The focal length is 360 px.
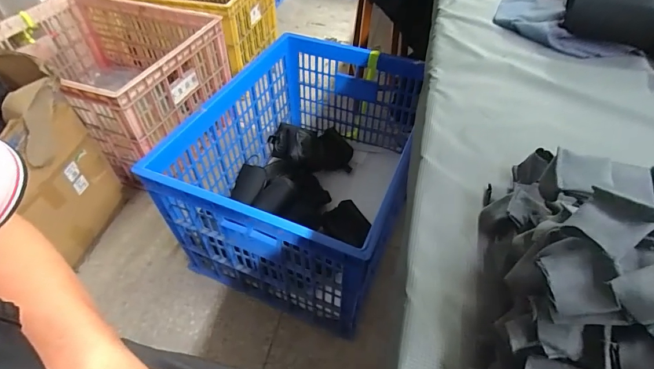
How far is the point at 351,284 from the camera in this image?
2.804 feet

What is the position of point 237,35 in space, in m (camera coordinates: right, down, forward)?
(-0.506, -0.835, 1.999)

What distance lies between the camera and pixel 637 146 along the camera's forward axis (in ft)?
1.83

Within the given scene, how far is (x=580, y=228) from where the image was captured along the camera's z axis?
0.25 metres

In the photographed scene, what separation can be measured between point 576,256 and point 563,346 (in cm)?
6.3

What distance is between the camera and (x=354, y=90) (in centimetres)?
154.3

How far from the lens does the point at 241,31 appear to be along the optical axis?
204.6 cm

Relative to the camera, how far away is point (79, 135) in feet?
3.91

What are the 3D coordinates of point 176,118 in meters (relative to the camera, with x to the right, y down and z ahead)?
(-0.652, -0.288, 1.547)

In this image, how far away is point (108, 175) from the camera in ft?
4.80

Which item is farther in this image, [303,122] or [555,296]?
[303,122]

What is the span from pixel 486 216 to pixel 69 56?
7.796 ft

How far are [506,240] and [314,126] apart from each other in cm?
146.5

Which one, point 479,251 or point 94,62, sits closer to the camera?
point 479,251

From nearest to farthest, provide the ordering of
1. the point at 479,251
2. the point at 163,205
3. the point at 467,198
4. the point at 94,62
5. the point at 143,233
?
the point at 479,251 → the point at 467,198 → the point at 163,205 → the point at 143,233 → the point at 94,62

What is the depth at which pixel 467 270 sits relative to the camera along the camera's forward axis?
0.40 meters

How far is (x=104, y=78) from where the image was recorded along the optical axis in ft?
7.31

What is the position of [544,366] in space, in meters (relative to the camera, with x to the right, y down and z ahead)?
(0.155, 0.129, 0.259)

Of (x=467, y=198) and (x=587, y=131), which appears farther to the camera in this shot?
(x=587, y=131)

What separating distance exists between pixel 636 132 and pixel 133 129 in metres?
1.43

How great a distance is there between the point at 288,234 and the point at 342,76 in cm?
91.5

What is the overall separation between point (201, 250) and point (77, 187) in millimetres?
523

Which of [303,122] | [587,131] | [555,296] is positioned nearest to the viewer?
[555,296]
